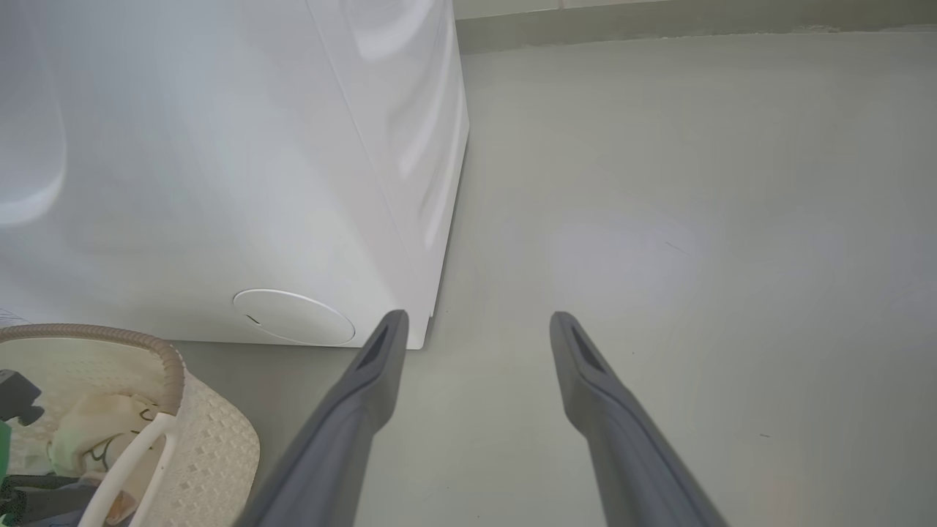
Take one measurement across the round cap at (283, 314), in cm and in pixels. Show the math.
Real span ≈ 10.6 cm
Edge pixels: (232, 300), (354, 335)
Apparent span = √((354 − 232)² + (335 − 300)²) = 127 px
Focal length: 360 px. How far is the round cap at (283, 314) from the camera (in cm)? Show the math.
Distance = focal length × real span ÷ apparent span = 360 × 10.6 ÷ 127 = 30.0 cm
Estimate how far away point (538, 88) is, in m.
0.664
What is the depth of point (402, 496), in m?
0.293
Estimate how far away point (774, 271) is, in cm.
37.0
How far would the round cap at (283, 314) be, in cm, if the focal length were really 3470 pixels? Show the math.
Distance = focal length × real span ÷ apparent span = 3470 × 10.6 ÷ 127 = 289.6 cm
